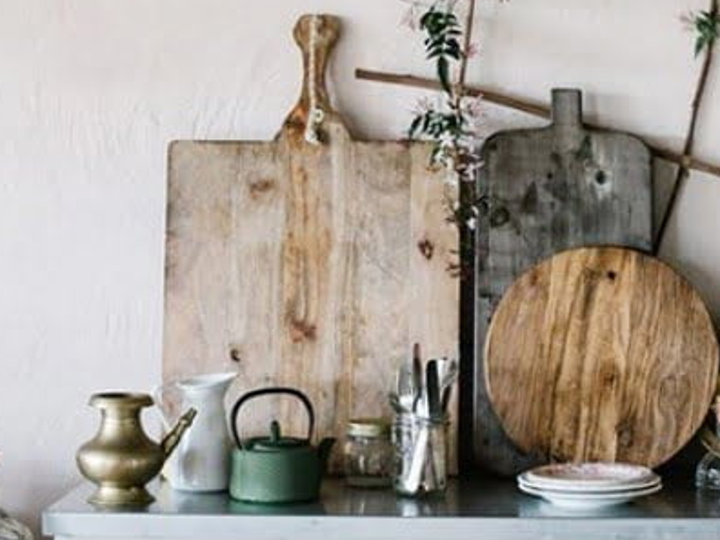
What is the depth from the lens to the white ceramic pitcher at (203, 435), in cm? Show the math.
Edge pixels: (203, 374), (192, 495)
Physical span across the line of sight ≈ 22.0 cm
Span in pixels = √((203 - 192)² + (495 - 374)²) = 121 px
Focal length ≈ 1540 px
Depth = focal length · physical span / span in pixels = 1540 · 22.0 / 121 = 280.0 cm
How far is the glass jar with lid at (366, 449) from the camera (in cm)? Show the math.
Edge pixels: (367, 418), (367, 487)
Physical span across the line of sight ≈ 12.7 cm
Span in pixels = 487 - 418 = 69 px
Depth = focal length · physical span / span in pixels = 1540 · 12.7 / 69 = 283.4 cm
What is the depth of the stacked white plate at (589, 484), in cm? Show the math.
Edge pixels: (517, 487), (661, 487)
Physical span across the line of sight ≈ 24.9 cm
Span in pixels = 661 - 517 = 144 px
Depth = focal length · physical span / span in pixels = 1540 · 24.9 / 144 = 266.3 cm
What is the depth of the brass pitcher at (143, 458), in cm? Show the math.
Edge pixels: (147, 394), (115, 511)
Physical span across the line of sight ≈ 21.1 cm
Span in pixels = √((147 - 115)² + (511 - 394)²) = 121 px
Depth = focal length · physical span / span in pixels = 1540 · 21.1 / 121 = 268.5 cm
